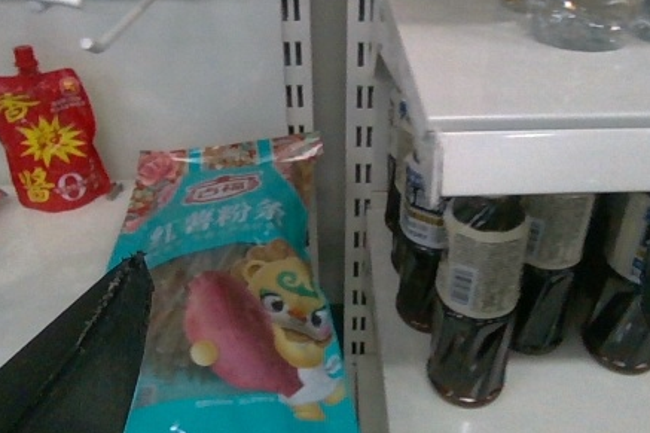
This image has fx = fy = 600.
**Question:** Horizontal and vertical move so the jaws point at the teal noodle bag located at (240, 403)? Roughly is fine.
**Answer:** Translate 69 millimeters to the left and 264 millimeters down.

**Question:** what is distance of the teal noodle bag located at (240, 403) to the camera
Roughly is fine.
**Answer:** It's 378 millimeters away.

